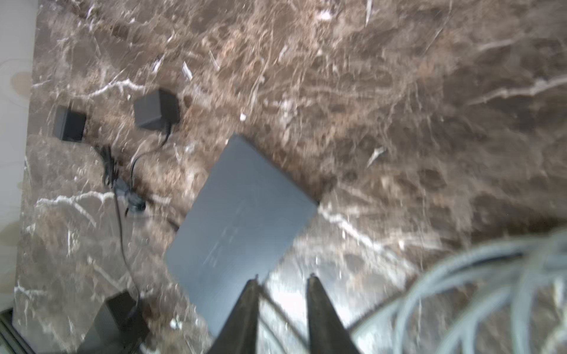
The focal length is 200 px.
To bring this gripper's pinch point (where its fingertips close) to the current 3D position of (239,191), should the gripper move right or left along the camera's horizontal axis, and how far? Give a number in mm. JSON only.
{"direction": "left", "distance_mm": 39}

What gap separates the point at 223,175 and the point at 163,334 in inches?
8.83

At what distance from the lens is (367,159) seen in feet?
0.536

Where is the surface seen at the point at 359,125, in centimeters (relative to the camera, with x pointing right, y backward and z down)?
(6.4, -16.6, -3.9)

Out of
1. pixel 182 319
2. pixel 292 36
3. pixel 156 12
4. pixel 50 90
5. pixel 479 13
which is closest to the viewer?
pixel 479 13

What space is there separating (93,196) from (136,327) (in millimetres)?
208

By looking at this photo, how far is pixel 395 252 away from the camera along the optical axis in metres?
0.154

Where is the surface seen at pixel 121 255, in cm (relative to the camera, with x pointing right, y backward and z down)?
(-24.0, -29.3, 11.0)

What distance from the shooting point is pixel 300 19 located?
0.620 ft

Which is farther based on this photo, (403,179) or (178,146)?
(178,146)

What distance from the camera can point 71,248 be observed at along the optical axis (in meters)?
0.350

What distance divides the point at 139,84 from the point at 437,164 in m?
0.365

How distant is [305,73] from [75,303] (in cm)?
50.7

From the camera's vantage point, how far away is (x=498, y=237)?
13.1 cm

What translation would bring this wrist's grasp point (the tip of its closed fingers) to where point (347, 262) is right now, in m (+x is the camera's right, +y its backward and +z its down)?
(0.055, -0.073, 0.018)

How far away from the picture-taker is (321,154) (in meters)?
0.179

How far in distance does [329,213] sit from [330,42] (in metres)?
0.143

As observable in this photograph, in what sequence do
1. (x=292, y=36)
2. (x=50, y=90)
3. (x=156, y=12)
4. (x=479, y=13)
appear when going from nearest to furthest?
1. (x=479, y=13)
2. (x=292, y=36)
3. (x=156, y=12)
4. (x=50, y=90)

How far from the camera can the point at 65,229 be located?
0.361m

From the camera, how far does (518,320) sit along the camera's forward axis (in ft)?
0.401

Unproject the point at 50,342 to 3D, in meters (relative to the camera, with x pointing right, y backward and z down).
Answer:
(-0.440, -0.375, 0.296)

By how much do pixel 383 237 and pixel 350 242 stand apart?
2.6 cm

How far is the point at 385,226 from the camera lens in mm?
157

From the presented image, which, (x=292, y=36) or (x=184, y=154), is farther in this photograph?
(x=184, y=154)

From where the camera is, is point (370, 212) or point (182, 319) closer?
point (370, 212)

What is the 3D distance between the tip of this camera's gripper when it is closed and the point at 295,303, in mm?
110

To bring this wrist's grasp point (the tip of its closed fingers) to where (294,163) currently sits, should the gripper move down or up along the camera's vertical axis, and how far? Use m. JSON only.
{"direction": "up", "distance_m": 0.061}
